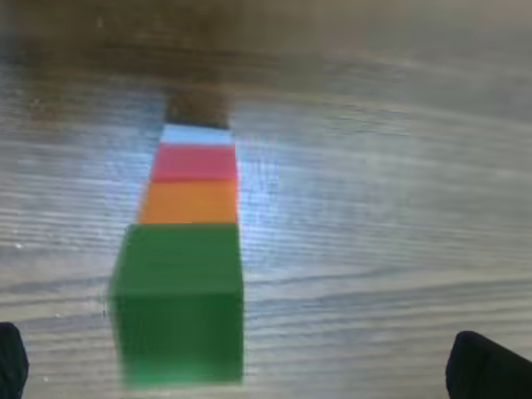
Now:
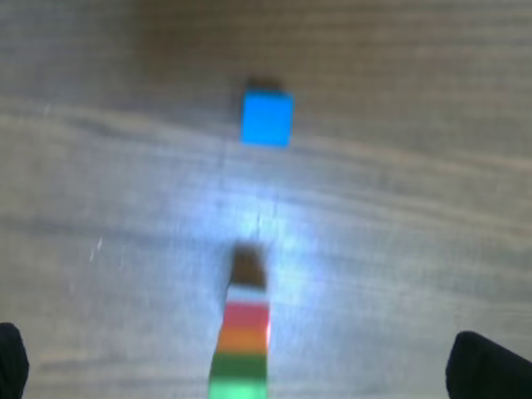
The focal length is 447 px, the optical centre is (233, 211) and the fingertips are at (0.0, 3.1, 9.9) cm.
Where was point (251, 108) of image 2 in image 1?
out of view
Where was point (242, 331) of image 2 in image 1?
[190, 185]
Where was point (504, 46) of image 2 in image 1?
out of view
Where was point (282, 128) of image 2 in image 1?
out of view
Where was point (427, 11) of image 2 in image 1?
out of view
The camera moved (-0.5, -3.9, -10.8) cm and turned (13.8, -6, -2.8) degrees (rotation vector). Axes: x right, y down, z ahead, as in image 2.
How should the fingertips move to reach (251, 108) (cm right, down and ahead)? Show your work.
Same point in image 1: out of view, so can't triangulate
Depth by eye ~ 24.2 cm
Right of the camera = (x - centre x) * depth / focal length = (251 - 233) * 24.2 / 447 = 1.0 cm
Down from the camera = (y - centre y) * depth / focal length = (108 - 211) * 24.2 / 447 = -5.6 cm
From the fingertips = (right, down, depth) - fingertips = (1.0, -5.6, 24.2) - (0.0, 3.1, 9.9) = (1.0, -8.7, 14.3) cm
If I closed now, would that point be between the fingertips? no
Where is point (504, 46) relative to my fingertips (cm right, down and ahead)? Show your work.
Same point in image 1: out of view, so can't triangulate
Depth by eye ~ 25.3 cm
Right of the camera ~ 15.5 cm
Down from the camera ~ -9.4 cm
From the fingertips = (right, down, depth) - fingertips = (15.5, -9.4, 25.3) - (0.0, 3.1, 9.9) = (15.5, -12.5, 15.4) cm
If I closed now, would that point be between the fingertips? no
